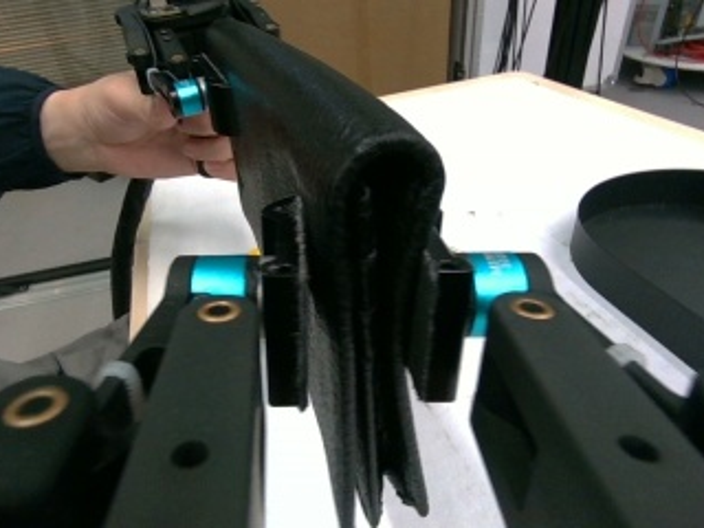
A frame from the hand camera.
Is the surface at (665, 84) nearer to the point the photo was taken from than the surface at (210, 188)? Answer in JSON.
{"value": false}
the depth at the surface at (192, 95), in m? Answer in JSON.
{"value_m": 0.208}
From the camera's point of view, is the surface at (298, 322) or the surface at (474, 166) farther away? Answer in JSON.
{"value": "surface at (474, 166)"}
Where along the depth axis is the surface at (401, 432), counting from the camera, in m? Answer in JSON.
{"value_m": 0.100}
